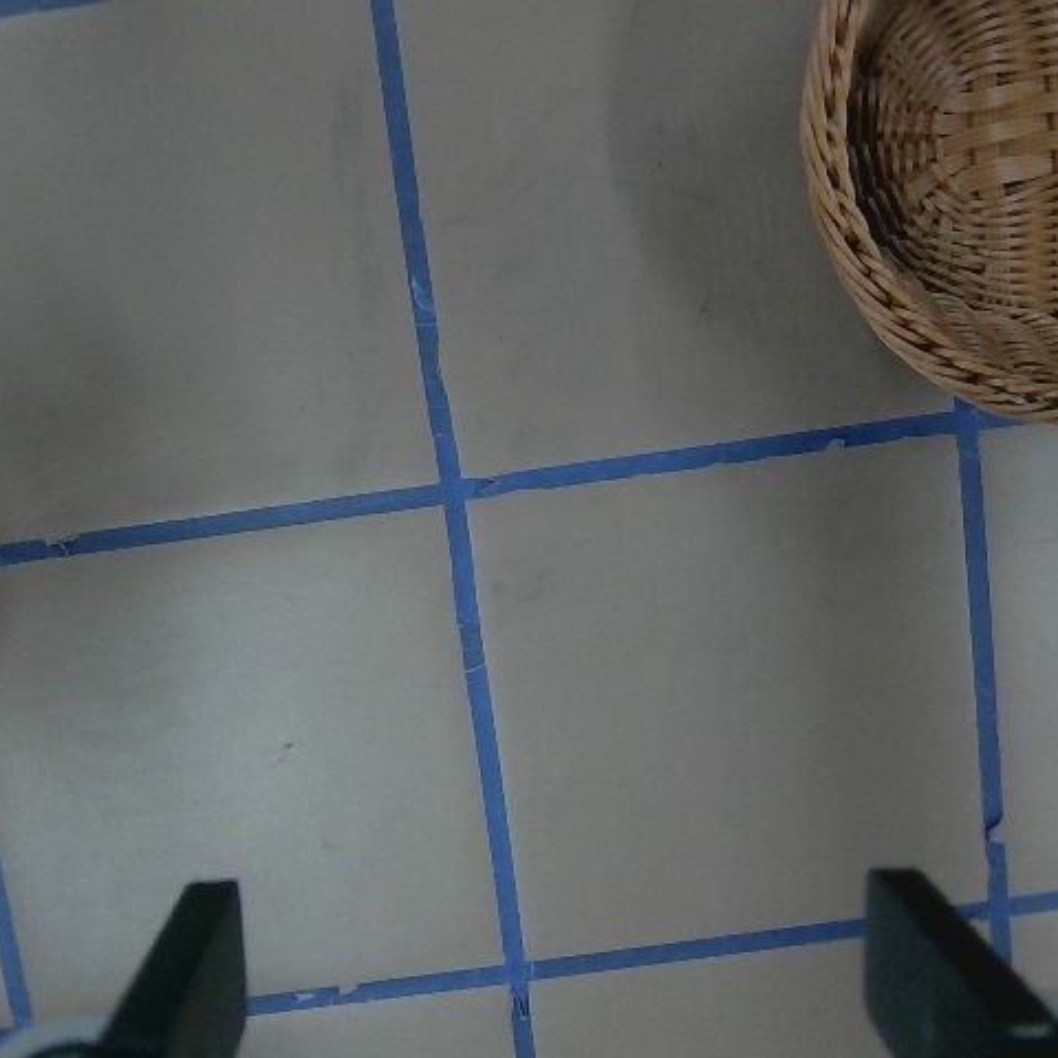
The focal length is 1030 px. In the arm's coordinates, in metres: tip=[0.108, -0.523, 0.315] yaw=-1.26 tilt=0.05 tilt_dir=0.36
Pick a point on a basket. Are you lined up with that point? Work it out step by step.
Basket: at (988, 142)
Going straight down, the gripper lands at: (502, 609)
Gap right in the picture ≈ 0.210 m
Gap up in the picture ≈ 0.199 m
Picture right, in the arm's axes = (cos(yaw), sin(yaw)) = (cos(-1.26), sin(-1.26)) = (0.306, -0.952)
Picture up, in the arm's axes = (-sin(yaw), cos(yaw)) = (0.952, 0.306)
Move = gap right × picture right + gap up × picture up = 0.210 × (0.306, -0.952) + 0.199 × (0.952, 0.306) = (0.254, -0.139) m
Goal = tip + move = (0.108, -0.523) + (0.254, -0.139) = (0.362, -0.662) m
Distance to move = √(0.254² + (-0.139)²) = 0.290 m
Lined up (within 0.02 m)? 0.290 ≥ 0.02, so no
